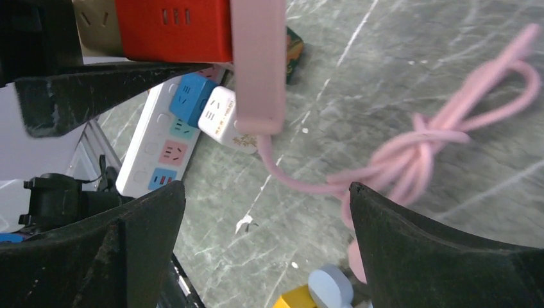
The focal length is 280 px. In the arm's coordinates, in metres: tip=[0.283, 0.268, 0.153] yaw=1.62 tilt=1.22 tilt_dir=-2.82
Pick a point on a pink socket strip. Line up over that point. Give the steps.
Pink socket strip: at (390, 160)
Spot straight below the gripper: (361, 203)
Error right in the picture ≈ 0.033 m
Error up in the picture ≈ 0.035 m
Picture right, in the arm's axes = (cos(yaw), sin(yaw)) = (cos(1.62), sin(1.62)) = (-0.049, 0.999)
Picture up, in the arm's axes = (-sin(yaw), cos(yaw)) = (-0.999, -0.049)
Move = error right × picture right + error up × picture up = 0.033 × (-0.049, 0.999) + 0.035 × (-0.999, -0.049) = (-0.037, 0.031) m
Target = tip + move = (0.283, 0.268) + (-0.037, 0.031) = (0.246, 0.299) m
Distance to move = √((-0.037)² + 0.031²) = 0.048 m
Lined up to begin with (within 0.02 m)? 0.048 ≥ 0.02, so no
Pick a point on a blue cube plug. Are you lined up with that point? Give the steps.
Blue cube plug: at (193, 92)
Spot straight below the gripper: (361, 203)
Error right in the picture ≈ -0.166 m
Error up in the picture ≈ 0.133 m
Picture right, in the arm's axes = (cos(yaw), sin(yaw)) = (cos(1.62), sin(1.62)) = (-0.049, 0.999)
Picture up, in the arm's axes = (-sin(yaw), cos(yaw)) = (-0.999, -0.049)
Move = error right × picture right + error up × picture up = -0.166 × (-0.049, 0.999) + 0.133 × (-0.999, -0.049) = (-0.125, -0.172) m
Target = tip + move = (0.283, 0.268) + (-0.125, -0.172) = (0.158, 0.096) m
Distance to move = √((-0.125)² + (-0.172)²) = 0.213 m
Lined up (within 0.02 m)? 0.213 ≥ 0.02, so no
